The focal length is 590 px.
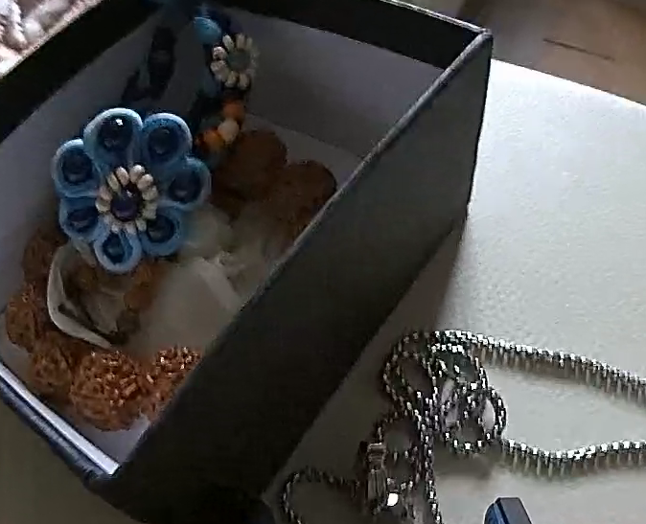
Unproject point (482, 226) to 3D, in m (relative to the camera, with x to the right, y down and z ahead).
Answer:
(0.044, -0.010, 0.159)

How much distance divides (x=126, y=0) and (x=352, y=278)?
108mm

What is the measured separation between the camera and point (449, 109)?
0.368 feet

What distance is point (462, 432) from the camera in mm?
127

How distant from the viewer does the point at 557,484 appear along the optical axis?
4.59 inches

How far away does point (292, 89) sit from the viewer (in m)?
0.17

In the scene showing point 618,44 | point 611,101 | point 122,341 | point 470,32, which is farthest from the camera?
point 618,44

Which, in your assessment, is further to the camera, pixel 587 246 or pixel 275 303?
pixel 587 246

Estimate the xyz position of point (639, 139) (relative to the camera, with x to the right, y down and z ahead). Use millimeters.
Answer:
(102, -44, 173)

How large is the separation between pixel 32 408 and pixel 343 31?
0.358 feet

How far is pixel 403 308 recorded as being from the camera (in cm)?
14.7

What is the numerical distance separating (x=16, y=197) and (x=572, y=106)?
17.4cm

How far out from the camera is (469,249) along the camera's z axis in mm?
155

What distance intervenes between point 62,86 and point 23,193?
3.1 cm

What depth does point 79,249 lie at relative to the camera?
0.14 metres

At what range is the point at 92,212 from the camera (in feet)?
0.44

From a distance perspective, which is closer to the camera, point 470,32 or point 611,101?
point 470,32

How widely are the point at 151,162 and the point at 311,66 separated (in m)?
0.05

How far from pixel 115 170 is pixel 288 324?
0.06 metres

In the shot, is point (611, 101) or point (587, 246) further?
point (611, 101)

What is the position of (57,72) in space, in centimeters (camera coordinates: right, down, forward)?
(-7.2, -5.3, 14.3)

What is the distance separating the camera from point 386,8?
12.7 cm

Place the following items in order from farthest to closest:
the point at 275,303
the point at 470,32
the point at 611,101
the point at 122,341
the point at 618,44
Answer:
the point at 618,44
the point at 611,101
the point at 122,341
the point at 470,32
the point at 275,303
